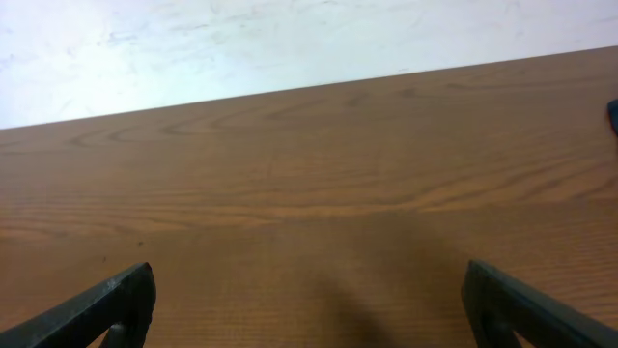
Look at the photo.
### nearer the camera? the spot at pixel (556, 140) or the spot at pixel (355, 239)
The spot at pixel (355, 239)

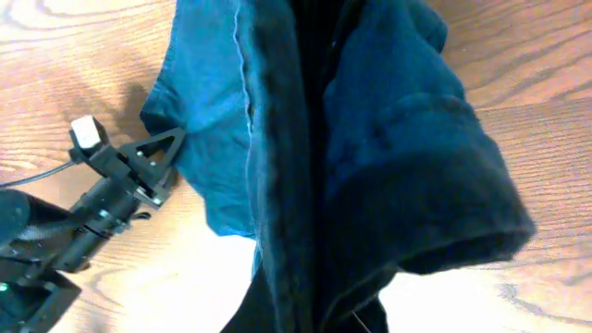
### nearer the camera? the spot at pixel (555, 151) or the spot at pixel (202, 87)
The spot at pixel (555, 151)

